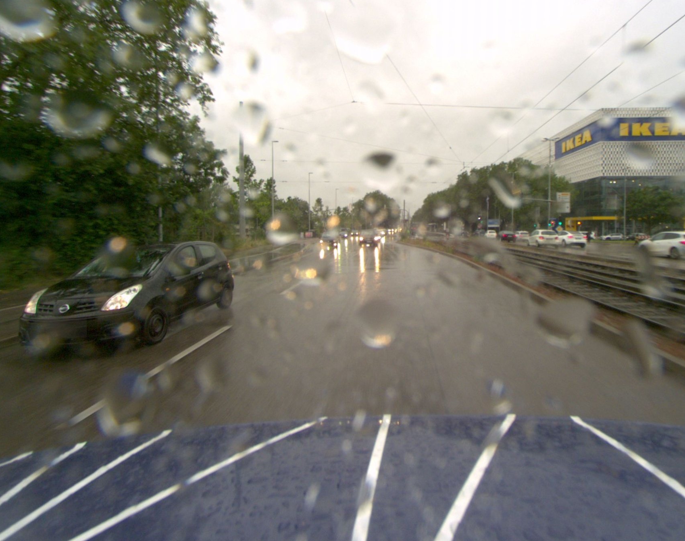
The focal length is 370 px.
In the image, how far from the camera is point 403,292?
9850 millimetres

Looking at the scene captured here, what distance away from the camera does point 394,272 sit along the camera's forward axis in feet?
47.0

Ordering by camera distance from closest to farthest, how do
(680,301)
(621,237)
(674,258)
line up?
(680,301)
(674,258)
(621,237)

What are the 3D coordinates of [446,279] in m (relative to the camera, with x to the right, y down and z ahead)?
(3.47, 0.28, 11.75)

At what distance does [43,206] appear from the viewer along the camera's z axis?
1141cm

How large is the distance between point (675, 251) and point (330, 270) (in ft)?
62.9

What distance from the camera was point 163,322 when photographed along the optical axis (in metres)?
5.91

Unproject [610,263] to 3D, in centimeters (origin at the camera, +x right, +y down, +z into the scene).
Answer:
(1308, -28, 1641)

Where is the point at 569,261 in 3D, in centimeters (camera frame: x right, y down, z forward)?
(1353, -50, 2035)

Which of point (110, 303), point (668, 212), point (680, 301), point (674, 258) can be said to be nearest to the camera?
point (110, 303)

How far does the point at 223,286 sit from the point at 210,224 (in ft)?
63.2

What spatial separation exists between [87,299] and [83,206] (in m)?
9.59

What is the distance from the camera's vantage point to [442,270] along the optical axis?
46.9 ft

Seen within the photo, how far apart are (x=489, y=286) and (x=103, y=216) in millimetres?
13213

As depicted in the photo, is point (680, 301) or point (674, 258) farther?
point (674, 258)

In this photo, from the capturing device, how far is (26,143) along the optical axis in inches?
460

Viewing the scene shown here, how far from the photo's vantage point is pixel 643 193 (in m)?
66.0

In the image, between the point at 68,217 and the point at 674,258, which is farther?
the point at 674,258

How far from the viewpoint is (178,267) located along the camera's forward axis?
22.9 feet

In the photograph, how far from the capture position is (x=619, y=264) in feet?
53.1

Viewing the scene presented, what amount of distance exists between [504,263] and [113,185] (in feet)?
59.2

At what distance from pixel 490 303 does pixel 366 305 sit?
9.00 feet

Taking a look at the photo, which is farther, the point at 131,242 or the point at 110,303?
the point at 131,242
